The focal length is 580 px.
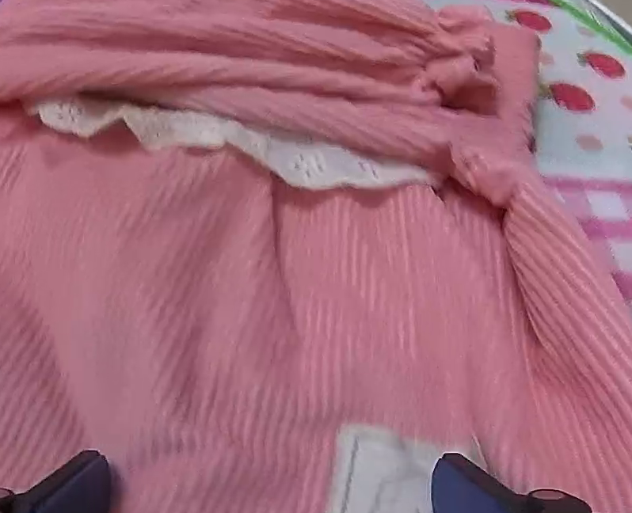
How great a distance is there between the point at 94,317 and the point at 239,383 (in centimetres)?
4.3

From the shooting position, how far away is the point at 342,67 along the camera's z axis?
0.754ft

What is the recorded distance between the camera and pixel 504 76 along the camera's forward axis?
24.7 centimetres

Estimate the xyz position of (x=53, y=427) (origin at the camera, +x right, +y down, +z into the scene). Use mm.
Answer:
(-66, 42, 134)

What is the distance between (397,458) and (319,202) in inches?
3.41

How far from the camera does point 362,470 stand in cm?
14.0

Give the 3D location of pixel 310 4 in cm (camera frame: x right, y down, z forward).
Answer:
(-0.1, -10.6, 23.4)

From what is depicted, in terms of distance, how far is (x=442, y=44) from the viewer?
9.03 inches

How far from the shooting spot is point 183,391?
0.146 metres

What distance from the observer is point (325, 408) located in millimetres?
150

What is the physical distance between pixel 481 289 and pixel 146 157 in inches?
4.67

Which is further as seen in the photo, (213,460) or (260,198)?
(260,198)

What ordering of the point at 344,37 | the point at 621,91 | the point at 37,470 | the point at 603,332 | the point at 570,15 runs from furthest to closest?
the point at 570,15, the point at 621,91, the point at 344,37, the point at 603,332, the point at 37,470

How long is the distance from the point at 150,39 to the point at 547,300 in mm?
179

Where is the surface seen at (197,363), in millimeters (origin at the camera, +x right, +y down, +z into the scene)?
(-31, 28, 151)

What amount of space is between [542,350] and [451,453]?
4.6 centimetres

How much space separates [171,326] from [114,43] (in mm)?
139

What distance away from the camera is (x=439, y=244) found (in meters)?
0.182

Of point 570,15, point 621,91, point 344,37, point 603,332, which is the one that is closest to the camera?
point 603,332

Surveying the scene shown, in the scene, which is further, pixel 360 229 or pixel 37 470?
pixel 360 229

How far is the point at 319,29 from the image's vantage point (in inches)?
9.17

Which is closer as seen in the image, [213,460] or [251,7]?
[213,460]

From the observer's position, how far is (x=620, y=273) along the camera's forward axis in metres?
0.208
